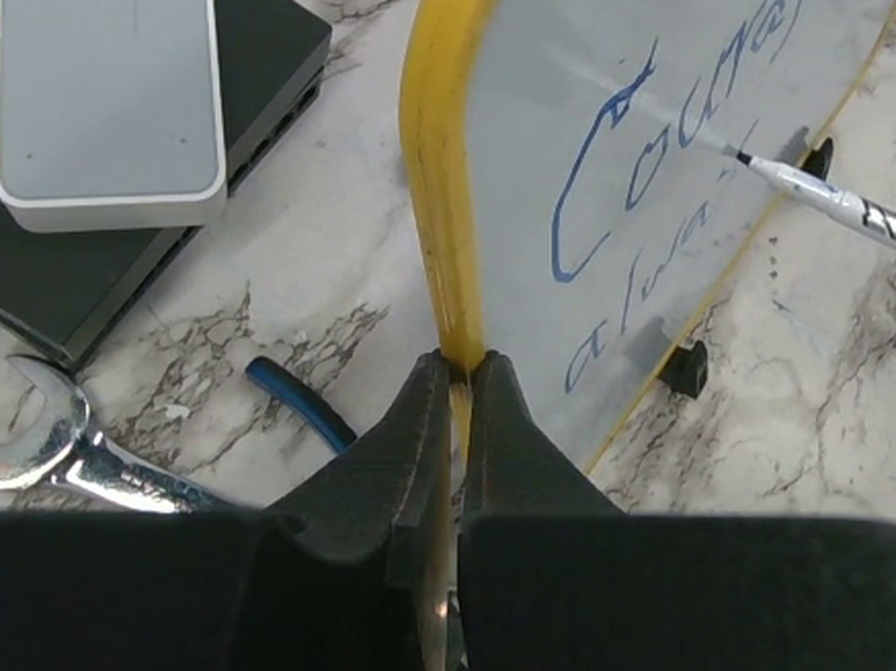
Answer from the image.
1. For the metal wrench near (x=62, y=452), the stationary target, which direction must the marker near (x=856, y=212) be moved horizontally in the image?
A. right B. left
B
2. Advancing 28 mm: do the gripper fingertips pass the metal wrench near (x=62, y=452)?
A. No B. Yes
A
